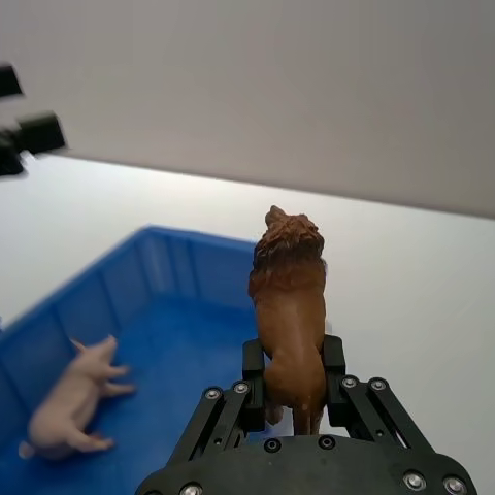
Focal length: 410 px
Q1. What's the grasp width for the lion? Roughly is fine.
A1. Around 28 millimeters

